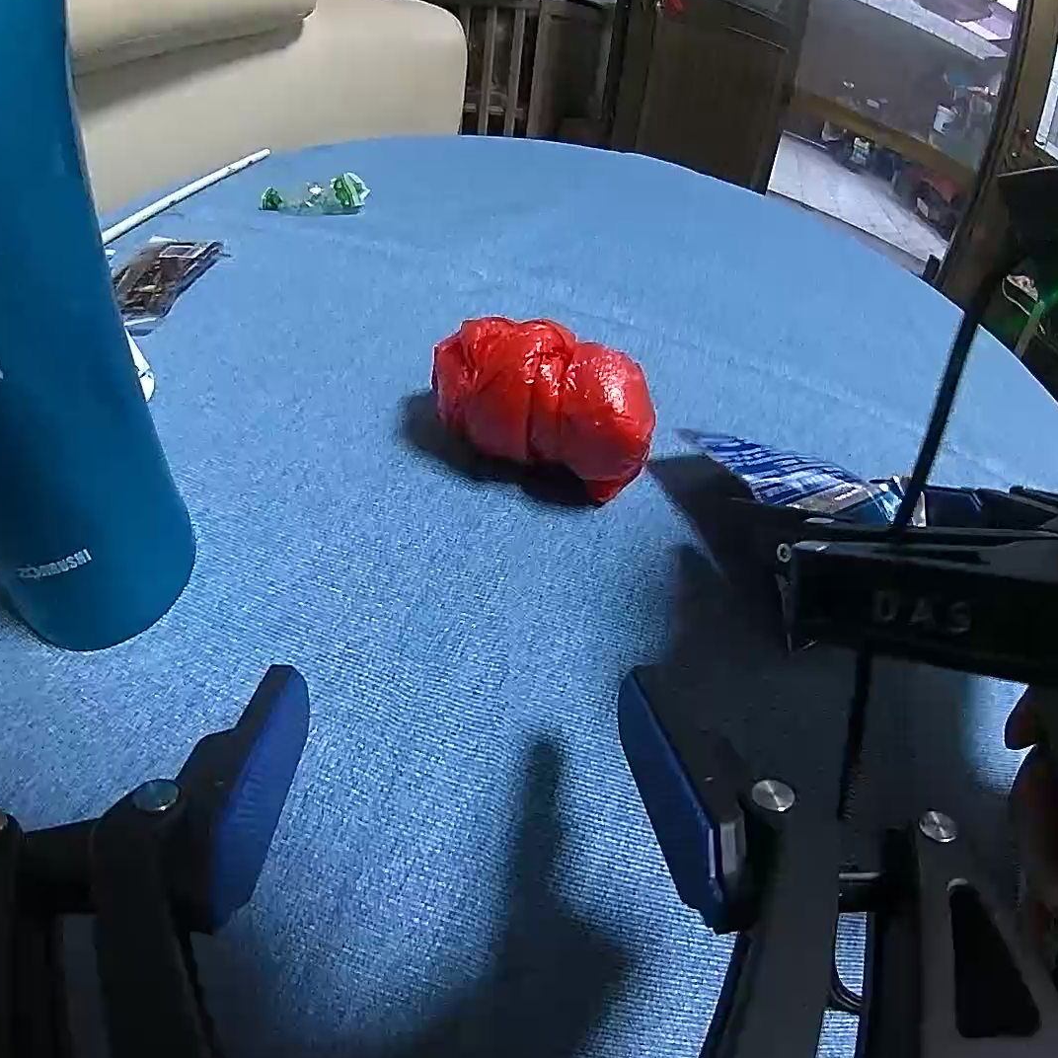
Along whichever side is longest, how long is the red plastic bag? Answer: 73 mm
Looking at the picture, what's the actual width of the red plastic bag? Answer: 44 mm
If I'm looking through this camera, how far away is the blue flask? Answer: 114 mm
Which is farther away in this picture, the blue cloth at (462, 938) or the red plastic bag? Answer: The red plastic bag
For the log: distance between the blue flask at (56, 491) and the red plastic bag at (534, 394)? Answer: 130 mm
